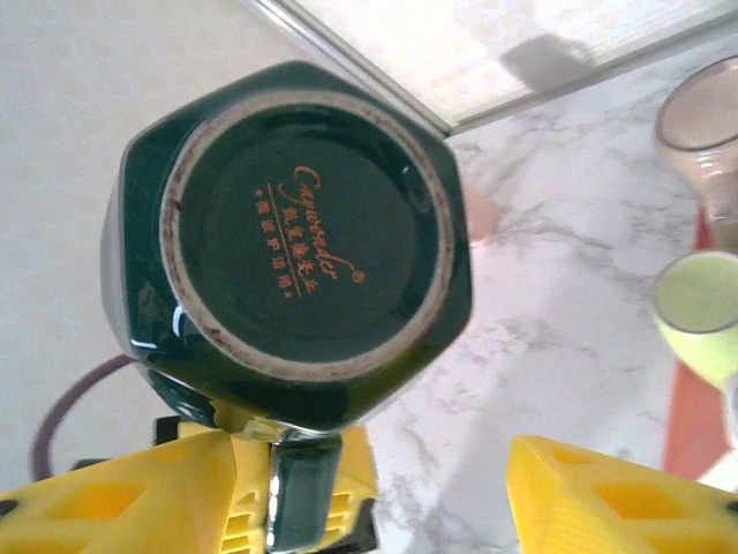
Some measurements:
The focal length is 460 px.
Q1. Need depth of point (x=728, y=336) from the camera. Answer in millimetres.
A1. It's 252 millimetres away.

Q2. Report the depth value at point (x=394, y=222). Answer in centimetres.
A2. Somewhere near 7.8 centimetres.

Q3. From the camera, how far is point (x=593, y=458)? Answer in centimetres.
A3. I'd estimate 7.8 centimetres.

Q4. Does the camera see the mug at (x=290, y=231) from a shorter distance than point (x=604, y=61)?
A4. Yes.

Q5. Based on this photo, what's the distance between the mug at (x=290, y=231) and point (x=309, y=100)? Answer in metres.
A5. Roughly 0.021 metres in a straight line.

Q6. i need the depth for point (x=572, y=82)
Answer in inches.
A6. About 24.5 inches.

